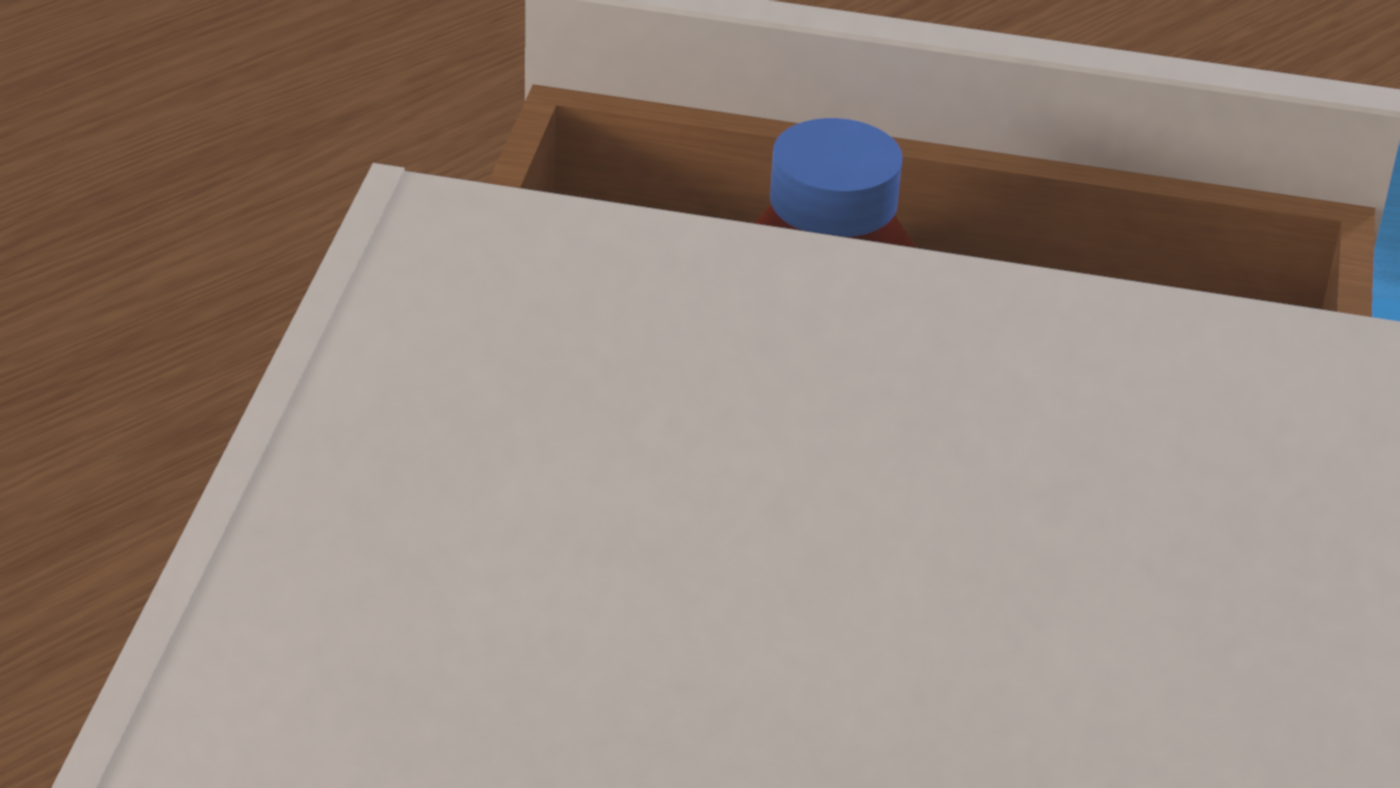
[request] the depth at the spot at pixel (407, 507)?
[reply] Roughly 22.0 inches.
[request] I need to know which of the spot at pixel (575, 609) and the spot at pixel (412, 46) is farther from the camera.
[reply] That's the spot at pixel (412, 46).
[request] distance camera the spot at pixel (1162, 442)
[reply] Maybe 22.9 inches.
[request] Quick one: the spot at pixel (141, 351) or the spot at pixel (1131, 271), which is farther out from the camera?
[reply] Looks like the spot at pixel (141, 351).
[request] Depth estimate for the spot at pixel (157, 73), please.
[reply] Approximately 111.3 inches.
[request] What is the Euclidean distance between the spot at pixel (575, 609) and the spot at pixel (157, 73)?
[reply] It comes to 93.3 inches.
